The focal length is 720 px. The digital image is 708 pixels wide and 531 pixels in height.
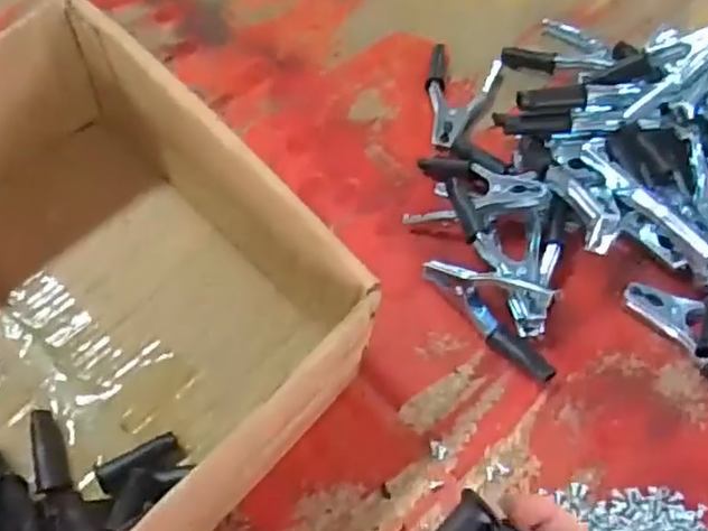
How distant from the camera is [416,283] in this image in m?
0.645

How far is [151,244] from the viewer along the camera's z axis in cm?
63.6

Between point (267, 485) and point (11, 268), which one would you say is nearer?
point (267, 485)

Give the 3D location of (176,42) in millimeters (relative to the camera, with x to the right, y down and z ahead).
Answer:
(-210, -265, 862)

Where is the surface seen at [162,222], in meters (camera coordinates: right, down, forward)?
(-0.169, -0.038, 0.644)

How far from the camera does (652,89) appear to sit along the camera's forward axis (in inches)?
24.67

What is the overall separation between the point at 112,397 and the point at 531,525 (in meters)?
0.387

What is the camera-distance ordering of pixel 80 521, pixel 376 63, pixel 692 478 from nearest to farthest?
pixel 80 521
pixel 692 478
pixel 376 63

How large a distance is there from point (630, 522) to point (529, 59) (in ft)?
1.623

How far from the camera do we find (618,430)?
0.576m

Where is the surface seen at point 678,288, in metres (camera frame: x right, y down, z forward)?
(0.295, 0.021, 0.644)

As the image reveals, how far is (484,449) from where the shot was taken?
1.896 feet

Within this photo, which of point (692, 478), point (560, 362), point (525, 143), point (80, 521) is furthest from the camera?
point (525, 143)

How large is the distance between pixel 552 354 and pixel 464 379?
80 mm

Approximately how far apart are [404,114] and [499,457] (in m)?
0.375

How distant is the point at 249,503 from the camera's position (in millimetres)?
568

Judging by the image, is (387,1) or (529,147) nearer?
(529,147)

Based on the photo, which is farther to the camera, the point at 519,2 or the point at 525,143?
the point at 519,2

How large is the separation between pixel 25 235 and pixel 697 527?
1.997 feet

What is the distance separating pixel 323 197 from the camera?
0.725m

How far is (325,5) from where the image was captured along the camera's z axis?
868 millimetres

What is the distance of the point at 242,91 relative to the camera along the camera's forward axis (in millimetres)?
807

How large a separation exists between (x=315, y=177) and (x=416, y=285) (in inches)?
6.82
